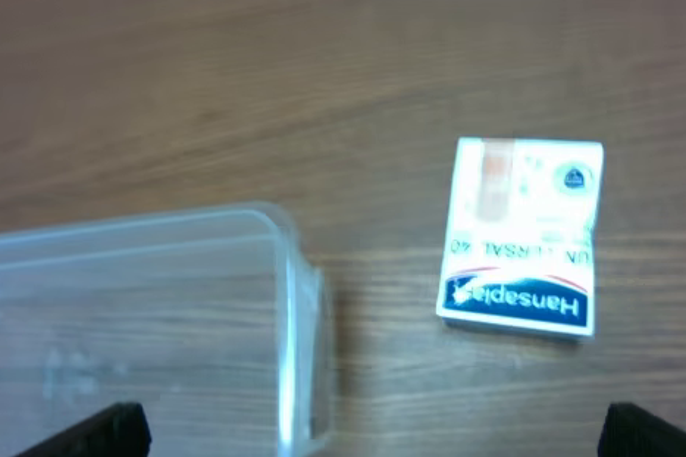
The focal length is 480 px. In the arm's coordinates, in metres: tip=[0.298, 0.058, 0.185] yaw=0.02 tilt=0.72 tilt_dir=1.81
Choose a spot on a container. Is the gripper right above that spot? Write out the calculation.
Container: pixel (157, 310)
Spot straight below the gripper: (429, 401)
Error right in the image: about -0.189 m
Error up in the image: about 0.058 m
Image right, in the arm's axes = (cos(yaw), sin(yaw)) = (cos(0.02), sin(0.02)) = (1.000, 0.020)
Image up, in the arm's axes = (-sin(yaw), cos(yaw)) = (-0.020, 1.000)
Move = error right * image right + error up * image up = -0.189 * (1.000, 0.020) + 0.058 * (-0.020, 1.000) = (-0.190, 0.054) m
Goal = tip + move = (0.298, 0.058) + (-0.190, 0.054) = (0.108, 0.112) m
Length of the move = sqrt((-0.190)^2 + 0.054^2) = 0.198 m
Lined up (within 0.02 m)? 0.198 >= 0.02, so no
